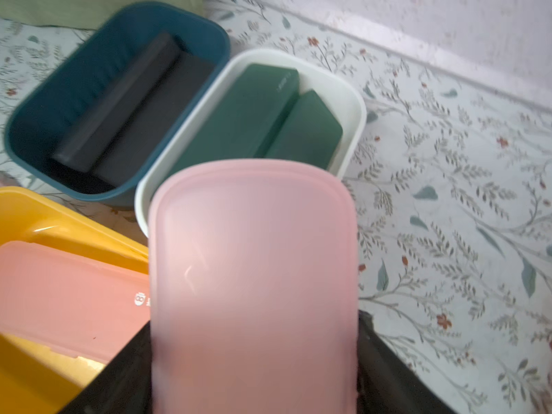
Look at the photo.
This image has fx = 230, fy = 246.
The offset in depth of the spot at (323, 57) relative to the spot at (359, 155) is 5.4 cm.
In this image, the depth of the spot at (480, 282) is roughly 28.0 cm.
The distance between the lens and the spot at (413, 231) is 29.1 cm.
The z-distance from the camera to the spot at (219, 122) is 24.8 cm.
